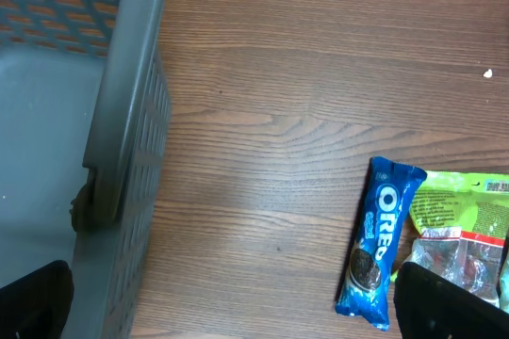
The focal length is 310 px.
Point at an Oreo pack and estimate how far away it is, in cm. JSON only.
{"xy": [396, 178], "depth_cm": 36.5}
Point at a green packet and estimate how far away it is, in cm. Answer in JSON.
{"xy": [464, 202], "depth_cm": 36.5}
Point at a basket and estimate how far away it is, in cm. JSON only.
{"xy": [49, 113], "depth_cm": 38.2}
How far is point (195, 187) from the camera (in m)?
0.387
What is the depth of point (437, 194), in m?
0.374
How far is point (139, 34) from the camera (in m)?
0.123
